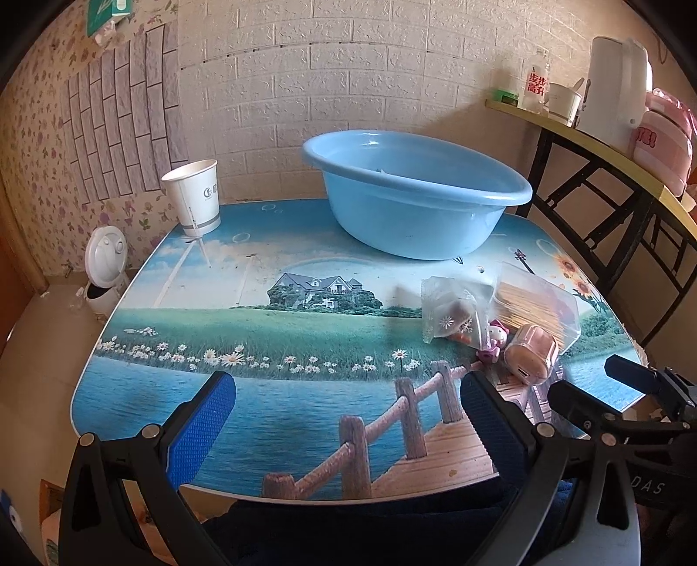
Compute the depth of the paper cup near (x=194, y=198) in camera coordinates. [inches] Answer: Close to 10.2 inches.
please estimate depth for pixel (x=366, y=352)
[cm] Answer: Around 18.3 centimeters.
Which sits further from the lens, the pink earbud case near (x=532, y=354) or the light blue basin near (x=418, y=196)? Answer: It's the light blue basin.
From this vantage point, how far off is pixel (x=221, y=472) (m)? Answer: Depth: 0.115 meters.
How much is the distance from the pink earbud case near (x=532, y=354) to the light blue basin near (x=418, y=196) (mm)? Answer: 140 millimeters
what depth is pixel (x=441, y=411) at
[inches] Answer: Maybe 5.9 inches.
